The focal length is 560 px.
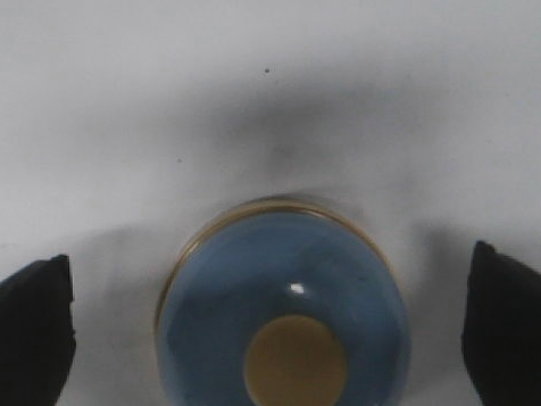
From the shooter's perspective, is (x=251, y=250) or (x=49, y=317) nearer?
(x=49, y=317)

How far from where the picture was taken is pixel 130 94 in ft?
0.518

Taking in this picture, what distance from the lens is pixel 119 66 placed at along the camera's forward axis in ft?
0.518

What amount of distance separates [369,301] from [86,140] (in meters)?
0.090

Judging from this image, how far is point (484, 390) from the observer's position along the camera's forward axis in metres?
0.098

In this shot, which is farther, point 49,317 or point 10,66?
point 10,66

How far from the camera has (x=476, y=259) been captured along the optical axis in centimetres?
10.3

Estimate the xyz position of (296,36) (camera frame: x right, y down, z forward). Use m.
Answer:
(0.007, -0.048, 0.159)

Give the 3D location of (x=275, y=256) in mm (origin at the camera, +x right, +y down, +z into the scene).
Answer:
(1, 12, 126)

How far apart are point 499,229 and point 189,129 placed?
93mm

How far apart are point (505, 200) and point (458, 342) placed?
42 mm

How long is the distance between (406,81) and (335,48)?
0.89 inches

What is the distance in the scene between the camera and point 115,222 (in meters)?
0.158

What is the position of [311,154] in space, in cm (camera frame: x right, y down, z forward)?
(1.2, -1.4, 15.9)

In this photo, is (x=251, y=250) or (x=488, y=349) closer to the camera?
(x=488, y=349)

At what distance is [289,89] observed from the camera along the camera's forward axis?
159 mm

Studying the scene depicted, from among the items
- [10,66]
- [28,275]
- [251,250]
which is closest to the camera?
[28,275]

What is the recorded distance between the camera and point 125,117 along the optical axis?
158 mm

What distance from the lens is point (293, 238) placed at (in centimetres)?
12.9

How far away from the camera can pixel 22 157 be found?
0.157 m

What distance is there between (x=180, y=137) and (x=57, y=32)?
0.046 metres

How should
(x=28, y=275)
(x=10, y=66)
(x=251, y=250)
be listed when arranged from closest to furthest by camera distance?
(x=28, y=275) → (x=251, y=250) → (x=10, y=66)

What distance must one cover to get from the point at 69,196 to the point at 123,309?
1.38 inches
